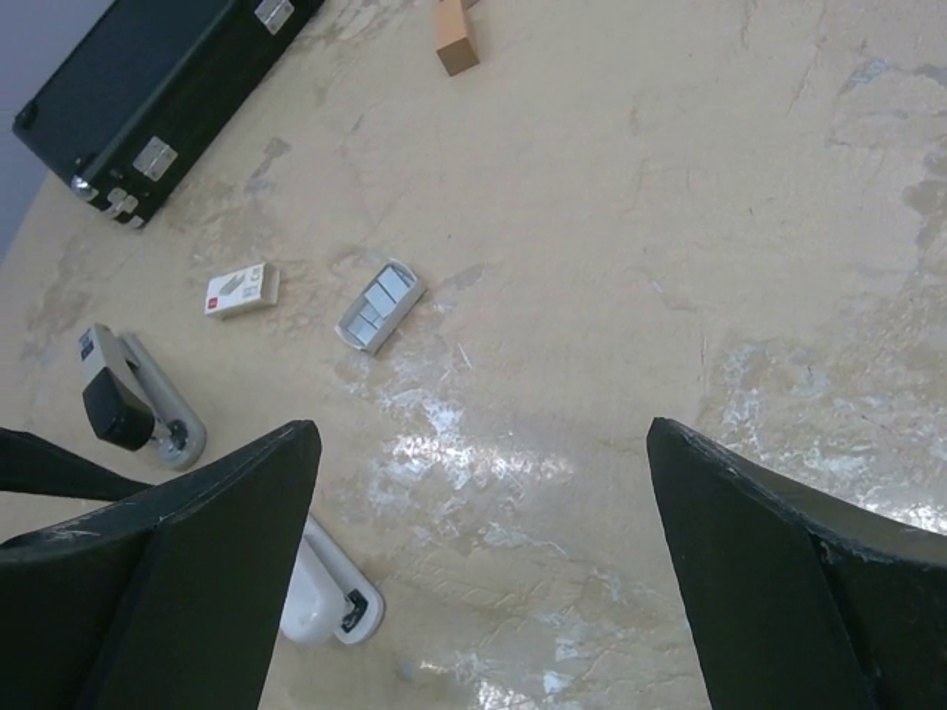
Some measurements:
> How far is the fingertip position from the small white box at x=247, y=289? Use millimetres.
319 mm
